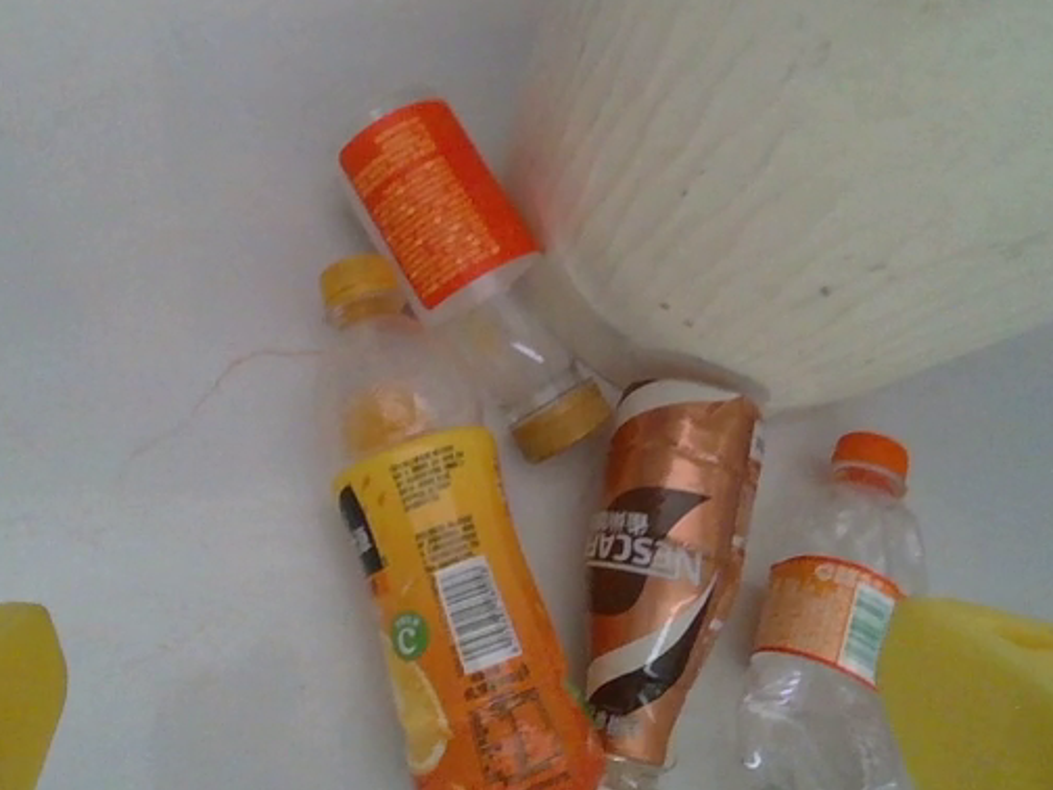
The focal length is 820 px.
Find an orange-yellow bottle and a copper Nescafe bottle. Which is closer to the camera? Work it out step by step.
Orange-yellow bottle: pixel (460, 642), depth ≈ 25.9 cm
Copper Nescafe bottle: pixel (665, 559), depth ≈ 28.9 cm
Comparison: 25.9 < 28.9
Closer to the camera: orange-yellow bottle
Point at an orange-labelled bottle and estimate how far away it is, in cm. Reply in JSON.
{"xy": [439, 210], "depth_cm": 31.7}
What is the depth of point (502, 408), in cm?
33.3
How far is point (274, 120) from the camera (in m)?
0.385
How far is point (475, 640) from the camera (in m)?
0.259
